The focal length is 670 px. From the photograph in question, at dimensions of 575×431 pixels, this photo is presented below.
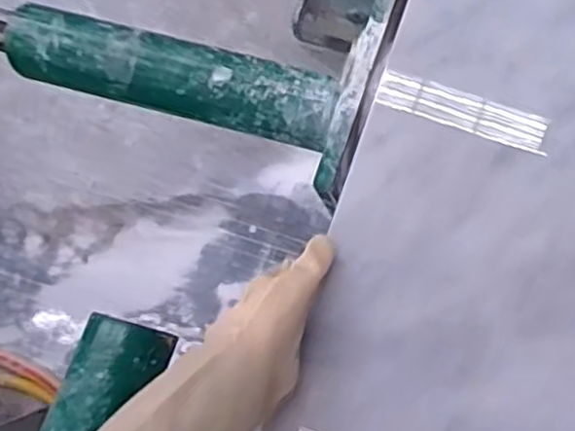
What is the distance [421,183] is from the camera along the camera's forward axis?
56.4cm

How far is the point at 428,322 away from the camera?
20.51 inches

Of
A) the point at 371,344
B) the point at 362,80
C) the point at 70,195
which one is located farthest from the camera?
the point at 70,195

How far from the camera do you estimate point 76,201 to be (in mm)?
1452

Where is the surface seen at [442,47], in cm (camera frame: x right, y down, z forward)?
(14.4, -15.4, 60.9)

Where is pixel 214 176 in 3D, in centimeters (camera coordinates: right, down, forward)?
(-12.8, -7.3, 142.1)

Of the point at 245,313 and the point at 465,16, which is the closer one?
the point at 245,313

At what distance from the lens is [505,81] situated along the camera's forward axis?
58.3 centimetres

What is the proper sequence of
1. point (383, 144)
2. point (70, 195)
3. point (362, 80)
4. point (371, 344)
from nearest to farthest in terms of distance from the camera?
point (371, 344) < point (383, 144) < point (362, 80) < point (70, 195)

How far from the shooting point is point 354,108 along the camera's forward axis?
664 mm

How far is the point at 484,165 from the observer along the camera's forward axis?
559 millimetres

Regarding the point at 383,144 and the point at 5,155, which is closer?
the point at 383,144

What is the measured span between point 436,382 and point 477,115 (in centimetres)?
23.3

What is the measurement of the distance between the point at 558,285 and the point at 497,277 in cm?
5.1

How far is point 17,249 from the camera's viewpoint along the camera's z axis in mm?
1430

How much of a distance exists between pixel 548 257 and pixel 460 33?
8.96 inches

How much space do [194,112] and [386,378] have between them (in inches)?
16.27

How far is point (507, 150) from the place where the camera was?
557 mm

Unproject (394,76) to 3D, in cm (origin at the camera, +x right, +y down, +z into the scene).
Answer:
(10.0, -12.5, 60.7)

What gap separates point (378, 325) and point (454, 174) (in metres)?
0.146

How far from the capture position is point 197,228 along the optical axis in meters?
1.398

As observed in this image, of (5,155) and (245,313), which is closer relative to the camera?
(245,313)

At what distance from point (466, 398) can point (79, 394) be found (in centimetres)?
37.1
